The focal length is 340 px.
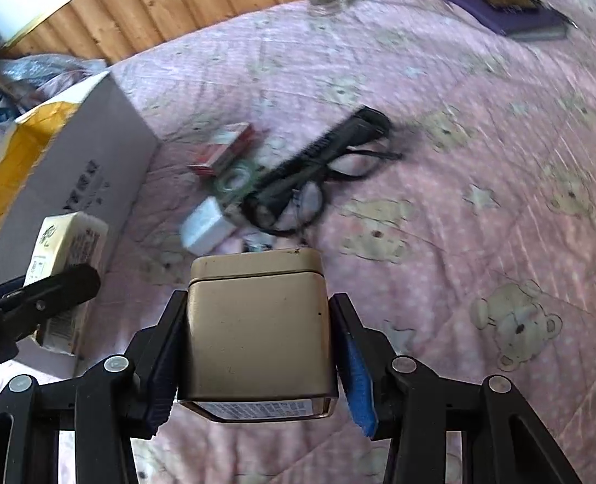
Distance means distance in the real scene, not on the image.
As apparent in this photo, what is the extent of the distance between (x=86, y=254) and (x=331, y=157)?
193 mm

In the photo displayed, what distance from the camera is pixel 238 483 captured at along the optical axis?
6.79 inches

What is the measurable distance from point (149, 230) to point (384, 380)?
0.291m

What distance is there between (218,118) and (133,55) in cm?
49.5

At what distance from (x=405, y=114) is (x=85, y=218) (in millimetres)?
285

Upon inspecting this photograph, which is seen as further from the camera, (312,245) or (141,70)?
(141,70)

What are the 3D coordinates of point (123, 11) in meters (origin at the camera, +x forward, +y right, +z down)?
(0.538, -0.373, -0.503)

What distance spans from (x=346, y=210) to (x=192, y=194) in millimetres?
153

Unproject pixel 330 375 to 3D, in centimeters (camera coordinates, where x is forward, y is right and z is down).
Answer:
(9.0, 1.0, 3.8)

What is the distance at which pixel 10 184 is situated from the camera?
13.70 inches

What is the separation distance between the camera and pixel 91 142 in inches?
10.65

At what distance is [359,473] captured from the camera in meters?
0.162

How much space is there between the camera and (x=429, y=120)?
287mm

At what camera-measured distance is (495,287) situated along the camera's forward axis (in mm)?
197

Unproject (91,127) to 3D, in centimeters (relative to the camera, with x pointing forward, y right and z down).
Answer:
(26.9, -19.9, -11.0)

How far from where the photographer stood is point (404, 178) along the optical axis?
0.859 feet

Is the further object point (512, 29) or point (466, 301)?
point (512, 29)

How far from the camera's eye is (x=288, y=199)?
0.259 meters

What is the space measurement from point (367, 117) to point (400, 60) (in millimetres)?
146

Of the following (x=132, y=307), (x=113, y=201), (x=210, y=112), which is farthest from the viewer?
(x=210, y=112)

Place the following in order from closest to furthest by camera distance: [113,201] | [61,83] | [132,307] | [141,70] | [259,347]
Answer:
[259,347] → [132,307] → [113,201] → [141,70] → [61,83]

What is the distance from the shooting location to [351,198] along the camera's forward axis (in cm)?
26.7

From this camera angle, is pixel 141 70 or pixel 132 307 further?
pixel 141 70
